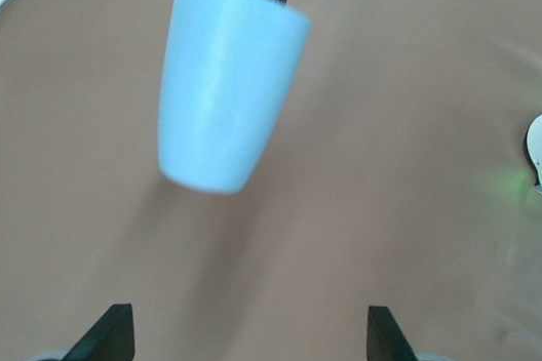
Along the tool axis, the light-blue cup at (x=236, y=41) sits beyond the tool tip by 6 centimeters.
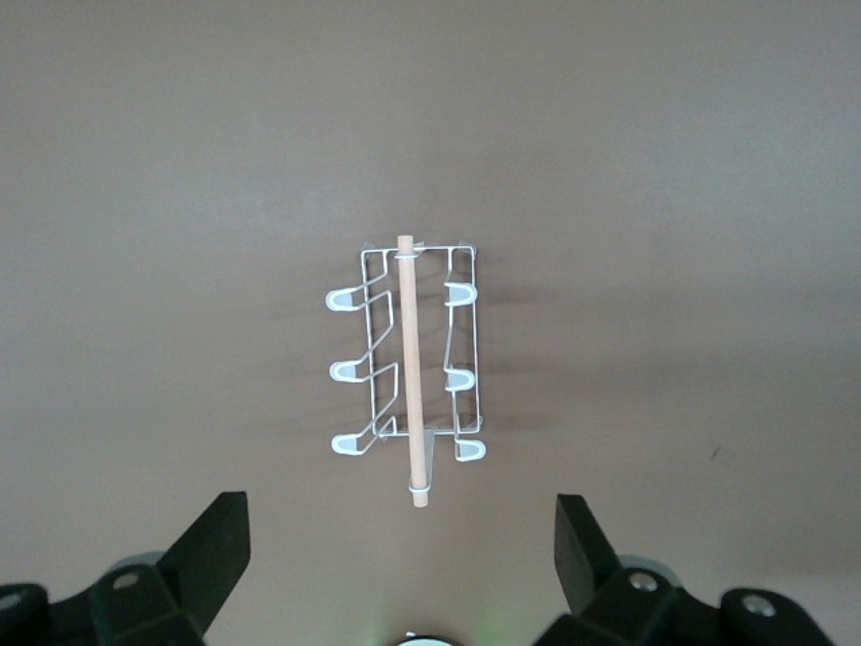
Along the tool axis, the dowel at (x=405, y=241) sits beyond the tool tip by 29 centimeters.
